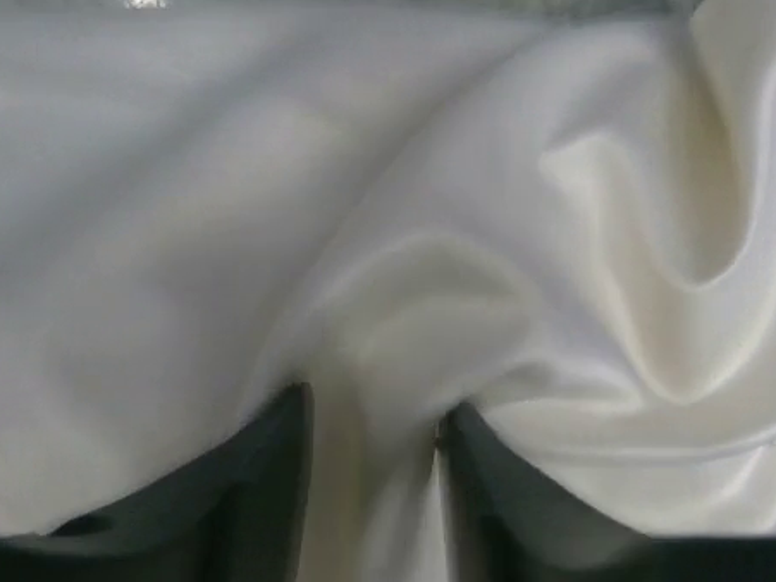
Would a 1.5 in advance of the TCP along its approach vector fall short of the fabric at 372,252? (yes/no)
no

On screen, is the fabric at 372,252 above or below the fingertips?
above

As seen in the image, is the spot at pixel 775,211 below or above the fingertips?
above

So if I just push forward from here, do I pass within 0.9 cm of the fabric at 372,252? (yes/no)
no

